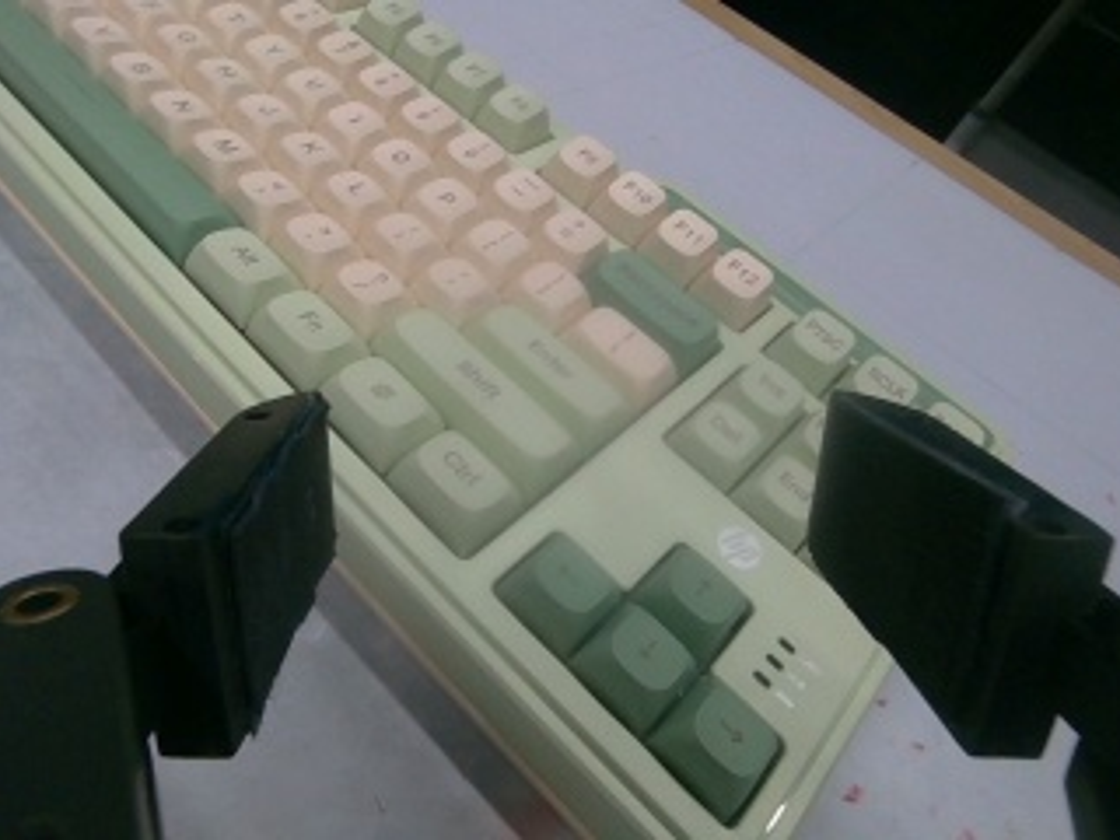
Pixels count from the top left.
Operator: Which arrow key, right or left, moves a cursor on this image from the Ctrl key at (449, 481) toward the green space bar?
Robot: left
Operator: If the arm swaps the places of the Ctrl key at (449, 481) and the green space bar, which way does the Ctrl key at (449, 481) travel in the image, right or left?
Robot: left
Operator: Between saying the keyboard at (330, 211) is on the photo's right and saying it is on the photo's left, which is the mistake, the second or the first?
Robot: the first
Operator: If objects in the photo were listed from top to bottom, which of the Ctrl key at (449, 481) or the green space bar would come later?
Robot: the Ctrl key
